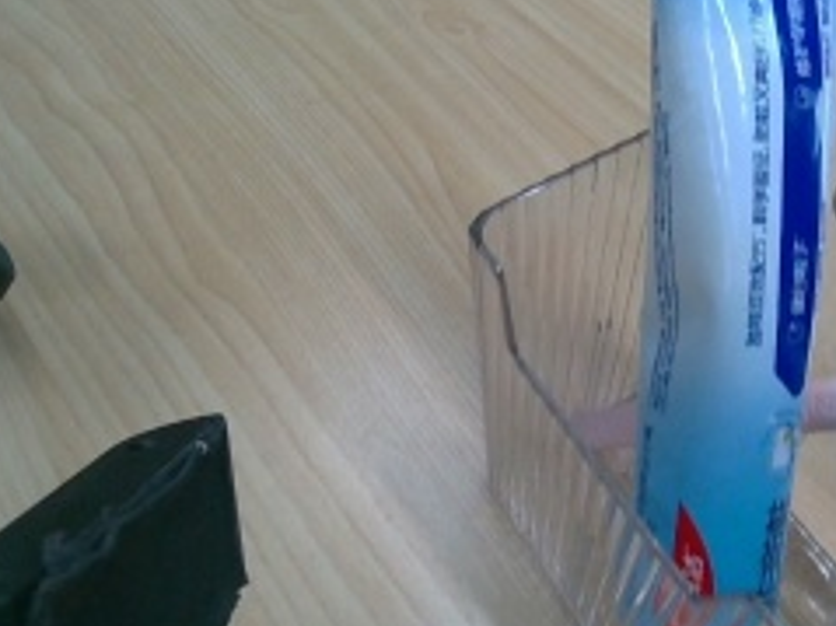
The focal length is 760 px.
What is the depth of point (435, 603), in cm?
22.1
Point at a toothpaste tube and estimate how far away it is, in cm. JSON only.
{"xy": [746, 33], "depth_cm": 14.7}
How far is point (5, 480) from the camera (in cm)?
23.5
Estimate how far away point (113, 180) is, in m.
0.312
